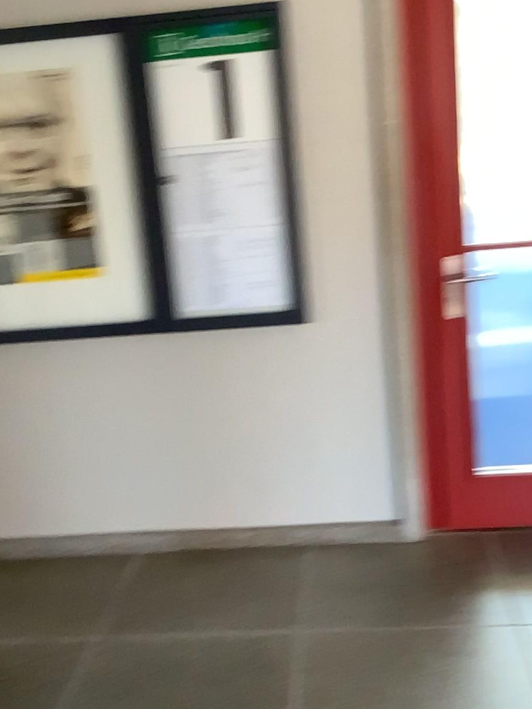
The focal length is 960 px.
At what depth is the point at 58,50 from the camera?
3419mm

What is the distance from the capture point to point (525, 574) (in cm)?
332

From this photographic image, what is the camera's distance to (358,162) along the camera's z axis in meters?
3.41

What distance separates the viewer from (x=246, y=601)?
3306 millimetres

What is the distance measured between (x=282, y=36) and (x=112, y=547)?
2.06m

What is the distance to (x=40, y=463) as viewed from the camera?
3.82m

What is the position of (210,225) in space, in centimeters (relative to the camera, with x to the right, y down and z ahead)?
(-20, -48, 352)

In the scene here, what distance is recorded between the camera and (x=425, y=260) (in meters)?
3.48

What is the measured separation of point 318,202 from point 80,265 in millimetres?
925

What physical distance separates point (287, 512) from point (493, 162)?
1.53 metres

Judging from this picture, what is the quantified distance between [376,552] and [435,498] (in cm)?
32

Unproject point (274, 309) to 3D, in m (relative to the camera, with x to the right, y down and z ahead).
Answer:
(0.03, -0.17, 3.58)

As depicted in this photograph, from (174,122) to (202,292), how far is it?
0.63 metres

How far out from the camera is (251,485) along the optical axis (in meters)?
3.75

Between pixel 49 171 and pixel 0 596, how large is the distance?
1.56m

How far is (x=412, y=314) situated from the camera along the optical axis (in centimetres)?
350

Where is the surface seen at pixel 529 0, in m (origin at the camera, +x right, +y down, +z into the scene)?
(0.91, -1.22, 3.27)

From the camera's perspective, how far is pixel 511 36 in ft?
10.8
